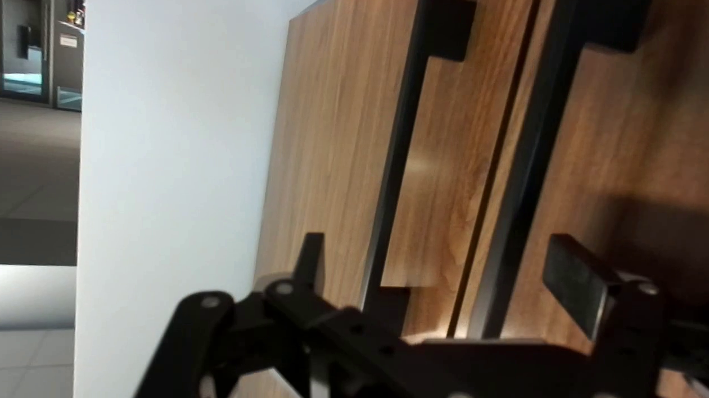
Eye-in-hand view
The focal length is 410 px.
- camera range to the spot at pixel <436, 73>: 274 mm
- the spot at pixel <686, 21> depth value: 138 mm
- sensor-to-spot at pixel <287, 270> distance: 594 mm
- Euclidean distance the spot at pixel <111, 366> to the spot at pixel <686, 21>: 964 mm
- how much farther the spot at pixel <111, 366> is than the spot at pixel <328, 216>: 346 mm
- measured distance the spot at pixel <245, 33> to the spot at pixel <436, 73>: 543 mm
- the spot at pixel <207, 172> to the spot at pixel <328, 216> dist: 392 mm
